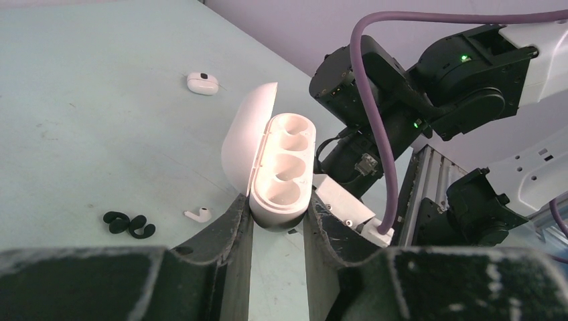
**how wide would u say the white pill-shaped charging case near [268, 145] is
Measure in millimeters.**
41

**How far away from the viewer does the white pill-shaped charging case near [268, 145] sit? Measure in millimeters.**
130

